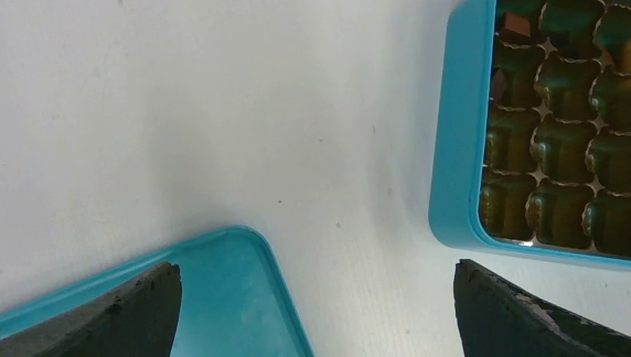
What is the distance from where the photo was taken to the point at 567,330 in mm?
87

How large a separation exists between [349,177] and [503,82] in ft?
0.406

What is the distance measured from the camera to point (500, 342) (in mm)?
106

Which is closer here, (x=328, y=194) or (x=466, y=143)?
(x=466, y=143)

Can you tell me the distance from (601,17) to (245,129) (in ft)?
0.836

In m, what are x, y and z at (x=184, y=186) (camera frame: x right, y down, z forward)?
(-0.082, 0.006, 0.301)

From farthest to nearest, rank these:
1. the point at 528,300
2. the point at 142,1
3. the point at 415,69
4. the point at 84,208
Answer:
the point at 415,69, the point at 142,1, the point at 84,208, the point at 528,300

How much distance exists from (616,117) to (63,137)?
0.372m

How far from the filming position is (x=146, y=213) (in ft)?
0.966

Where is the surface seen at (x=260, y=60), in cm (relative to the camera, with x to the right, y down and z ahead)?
(-3.6, -7.8, 32.3)

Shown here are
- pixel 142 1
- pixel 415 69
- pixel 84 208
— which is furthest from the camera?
pixel 415 69

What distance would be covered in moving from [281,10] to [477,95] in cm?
14.2

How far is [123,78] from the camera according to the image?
11.95 inches

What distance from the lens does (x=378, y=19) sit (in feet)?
1.132

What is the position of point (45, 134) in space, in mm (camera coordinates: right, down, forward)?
(-162, -26, 289)

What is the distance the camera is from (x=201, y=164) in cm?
30.5

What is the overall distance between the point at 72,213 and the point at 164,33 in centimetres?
12.7

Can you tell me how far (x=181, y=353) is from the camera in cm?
28.5

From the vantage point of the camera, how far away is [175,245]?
0.293 m

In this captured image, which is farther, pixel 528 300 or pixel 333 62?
pixel 333 62

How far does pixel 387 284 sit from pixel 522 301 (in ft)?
0.725

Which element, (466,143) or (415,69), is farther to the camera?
(415,69)

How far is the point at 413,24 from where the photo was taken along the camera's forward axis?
350 millimetres
